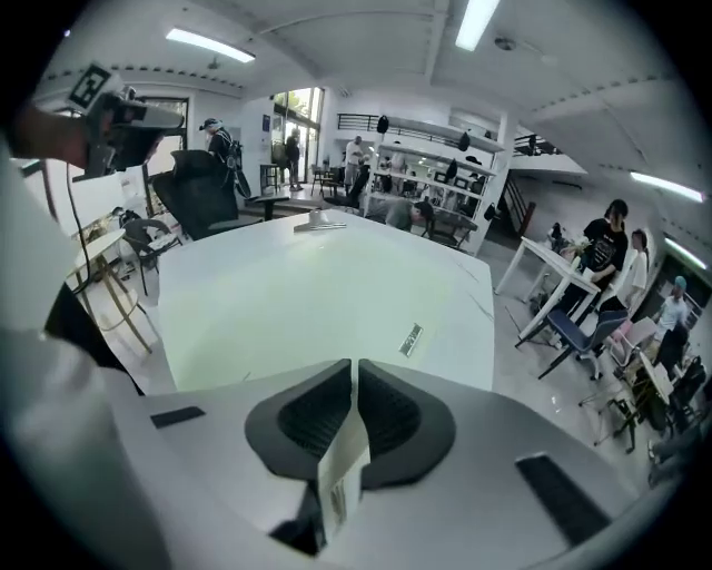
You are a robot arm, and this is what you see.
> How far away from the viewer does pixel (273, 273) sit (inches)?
The range from the camera to pixel (273, 273) is 11.7 inches.
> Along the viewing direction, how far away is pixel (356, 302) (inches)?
Pixel (356, 302) lies at roughly 10.3 inches from the camera.
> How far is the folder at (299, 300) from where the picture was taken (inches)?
From the look of it, the folder at (299, 300) is 9.8 inches from the camera.
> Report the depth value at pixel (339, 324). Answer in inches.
Seen from the camera, pixel (339, 324) lies at a depth of 8.7 inches.
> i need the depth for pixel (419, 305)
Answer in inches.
The distance between the lens and pixel (419, 305) is 10.9 inches.
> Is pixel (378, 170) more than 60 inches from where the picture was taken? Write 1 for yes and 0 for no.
1
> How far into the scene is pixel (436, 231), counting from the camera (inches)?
Along the camera's viewing axis, pixel (436, 231) is 90.5 inches out.
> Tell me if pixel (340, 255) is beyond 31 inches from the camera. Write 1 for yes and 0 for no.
0
